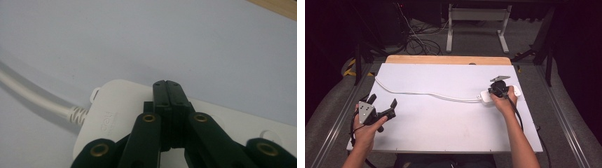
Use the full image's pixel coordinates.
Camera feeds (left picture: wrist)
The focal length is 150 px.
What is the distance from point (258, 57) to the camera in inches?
7.56

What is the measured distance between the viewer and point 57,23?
17.7cm

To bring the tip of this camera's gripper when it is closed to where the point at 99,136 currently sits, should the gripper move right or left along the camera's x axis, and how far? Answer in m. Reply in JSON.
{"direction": "left", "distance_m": 0.042}

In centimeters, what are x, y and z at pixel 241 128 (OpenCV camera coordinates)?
(7.2, 3.5, 11.6)

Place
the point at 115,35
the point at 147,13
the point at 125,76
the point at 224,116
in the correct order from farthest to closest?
the point at 147,13, the point at 115,35, the point at 125,76, the point at 224,116

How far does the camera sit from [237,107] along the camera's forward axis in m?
0.158

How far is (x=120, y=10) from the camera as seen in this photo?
0.198 m

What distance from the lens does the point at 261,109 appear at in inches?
6.34

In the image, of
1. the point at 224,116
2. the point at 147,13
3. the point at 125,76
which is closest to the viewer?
the point at 224,116

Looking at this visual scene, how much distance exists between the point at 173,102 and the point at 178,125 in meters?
0.012

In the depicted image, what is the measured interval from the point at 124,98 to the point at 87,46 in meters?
0.088

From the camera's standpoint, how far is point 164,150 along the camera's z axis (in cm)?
7.8

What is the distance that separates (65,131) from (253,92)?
0.638 feet

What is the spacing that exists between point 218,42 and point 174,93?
14.3 centimetres

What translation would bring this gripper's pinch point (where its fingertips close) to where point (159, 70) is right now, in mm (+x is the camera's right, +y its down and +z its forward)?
(3, -21, 53)

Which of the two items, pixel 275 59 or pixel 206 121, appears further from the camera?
pixel 275 59

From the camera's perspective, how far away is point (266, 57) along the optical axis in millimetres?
194

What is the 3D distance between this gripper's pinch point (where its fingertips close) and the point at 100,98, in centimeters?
4.5

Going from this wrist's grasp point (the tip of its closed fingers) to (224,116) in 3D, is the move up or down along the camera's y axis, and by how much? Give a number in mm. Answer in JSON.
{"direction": "down", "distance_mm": 19}

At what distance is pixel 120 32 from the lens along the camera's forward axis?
0.182 meters

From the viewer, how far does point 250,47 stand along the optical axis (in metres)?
0.198

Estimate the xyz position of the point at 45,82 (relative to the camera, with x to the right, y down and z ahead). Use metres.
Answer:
(-0.098, -0.001, 0.144)

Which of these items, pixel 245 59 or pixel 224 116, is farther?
pixel 245 59

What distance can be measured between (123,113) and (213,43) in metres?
0.148

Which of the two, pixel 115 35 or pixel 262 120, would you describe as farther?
pixel 115 35

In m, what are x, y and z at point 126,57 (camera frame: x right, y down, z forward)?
(-0.024, -0.030, 0.168)

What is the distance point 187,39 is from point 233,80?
0.074 m
